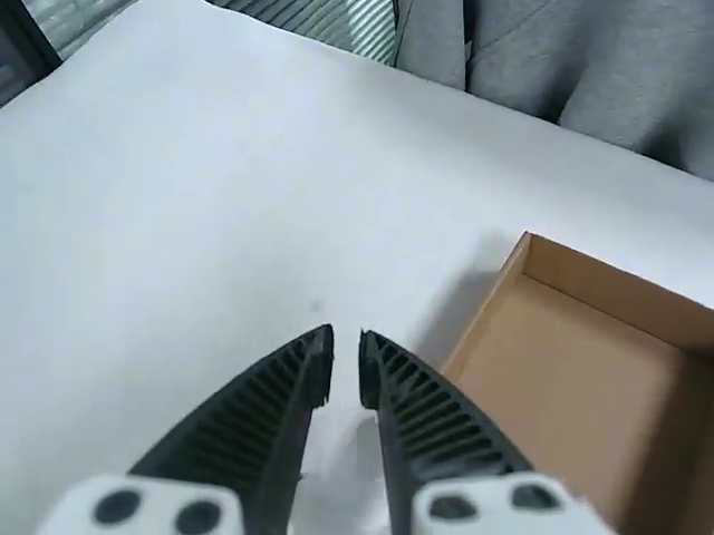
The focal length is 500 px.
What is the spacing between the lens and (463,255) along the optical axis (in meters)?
0.39

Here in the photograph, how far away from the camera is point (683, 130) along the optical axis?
377mm

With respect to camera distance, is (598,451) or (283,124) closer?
(598,451)

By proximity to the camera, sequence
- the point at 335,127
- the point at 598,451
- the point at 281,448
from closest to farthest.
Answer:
the point at 281,448, the point at 598,451, the point at 335,127

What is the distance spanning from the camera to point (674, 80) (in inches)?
13.76

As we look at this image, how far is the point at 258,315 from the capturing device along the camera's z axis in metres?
0.38

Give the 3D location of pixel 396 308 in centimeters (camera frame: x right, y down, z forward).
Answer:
(2.2, 3.0, 36.9)

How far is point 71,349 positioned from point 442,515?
378 millimetres

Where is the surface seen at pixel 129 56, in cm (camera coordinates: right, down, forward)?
(-24.9, -22.2, 53.0)

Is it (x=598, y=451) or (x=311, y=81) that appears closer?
(x=598, y=451)

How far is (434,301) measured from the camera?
14.56 inches

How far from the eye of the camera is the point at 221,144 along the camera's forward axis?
46.2 centimetres

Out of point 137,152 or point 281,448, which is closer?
point 281,448

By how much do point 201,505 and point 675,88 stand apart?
40.3cm

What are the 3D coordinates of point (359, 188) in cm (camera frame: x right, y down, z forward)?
(-0.6, -6.7, 42.7)

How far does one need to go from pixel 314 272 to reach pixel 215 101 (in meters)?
0.22

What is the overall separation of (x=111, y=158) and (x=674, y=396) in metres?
0.48

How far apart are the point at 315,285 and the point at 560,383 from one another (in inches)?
7.28

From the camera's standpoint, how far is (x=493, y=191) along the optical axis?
413 mm

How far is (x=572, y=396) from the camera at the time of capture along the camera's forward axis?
319 mm

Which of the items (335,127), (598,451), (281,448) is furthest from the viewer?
(335,127)

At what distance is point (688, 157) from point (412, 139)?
21.9 centimetres

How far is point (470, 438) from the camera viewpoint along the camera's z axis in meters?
0.09
